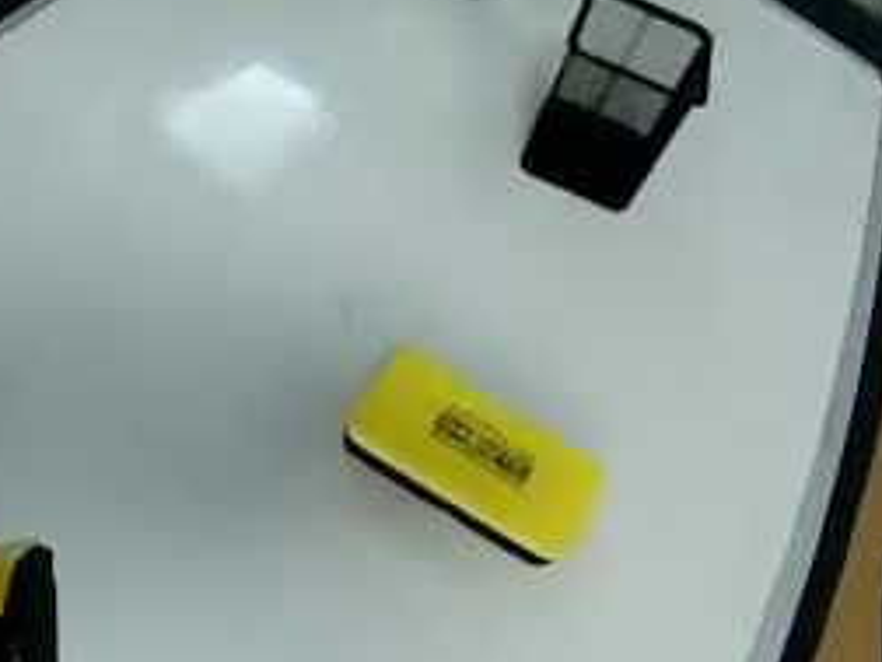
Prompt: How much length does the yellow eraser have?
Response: 10.8 cm.

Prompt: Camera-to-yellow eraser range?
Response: 30.2 cm.

